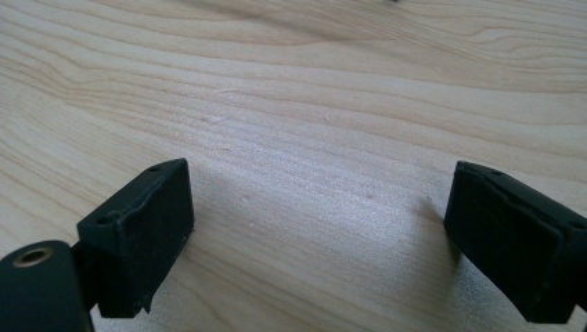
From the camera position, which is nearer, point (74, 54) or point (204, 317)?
point (204, 317)

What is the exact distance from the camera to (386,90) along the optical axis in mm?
124

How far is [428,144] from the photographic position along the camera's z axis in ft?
0.37

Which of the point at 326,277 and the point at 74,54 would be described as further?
the point at 74,54

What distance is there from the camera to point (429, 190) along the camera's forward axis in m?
0.10

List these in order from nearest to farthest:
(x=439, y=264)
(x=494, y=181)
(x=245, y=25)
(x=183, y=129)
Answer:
(x=494, y=181) → (x=439, y=264) → (x=183, y=129) → (x=245, y=25)

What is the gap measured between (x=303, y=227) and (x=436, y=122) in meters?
0.07

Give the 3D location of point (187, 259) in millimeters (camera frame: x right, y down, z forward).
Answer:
(-33, 30, 95)

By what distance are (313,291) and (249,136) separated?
5.9 centimetres

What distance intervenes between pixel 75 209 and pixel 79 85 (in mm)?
57

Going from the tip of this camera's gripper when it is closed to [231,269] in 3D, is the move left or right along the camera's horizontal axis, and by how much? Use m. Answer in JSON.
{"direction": "left", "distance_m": 0.028}

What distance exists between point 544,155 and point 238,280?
0.12 meters

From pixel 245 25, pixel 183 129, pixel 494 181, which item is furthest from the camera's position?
pixel 245 25

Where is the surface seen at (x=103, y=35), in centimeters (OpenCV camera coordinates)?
(-8.8, -6.1, 13.9)

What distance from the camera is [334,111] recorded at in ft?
0.39

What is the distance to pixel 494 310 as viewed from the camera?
8.8 cm

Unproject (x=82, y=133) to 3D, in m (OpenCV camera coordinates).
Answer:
(-0.081, -0.012, 0.115)

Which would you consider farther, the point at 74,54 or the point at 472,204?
the point at 74,54

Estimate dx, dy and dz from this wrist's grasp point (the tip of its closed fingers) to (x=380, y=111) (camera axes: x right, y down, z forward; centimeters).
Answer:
(2.6, -2.8, 0.7)

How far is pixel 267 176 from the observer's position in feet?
0.35

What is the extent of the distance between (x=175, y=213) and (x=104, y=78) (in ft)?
0.28

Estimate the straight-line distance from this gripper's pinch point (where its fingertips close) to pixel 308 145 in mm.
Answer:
14

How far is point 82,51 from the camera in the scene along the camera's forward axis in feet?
0.44

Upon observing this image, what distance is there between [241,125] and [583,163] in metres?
0.13

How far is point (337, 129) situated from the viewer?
116mm

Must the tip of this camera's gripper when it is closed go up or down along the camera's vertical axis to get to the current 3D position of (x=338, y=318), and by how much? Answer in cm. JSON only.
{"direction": "down", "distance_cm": 3.8}

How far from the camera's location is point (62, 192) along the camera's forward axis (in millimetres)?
104
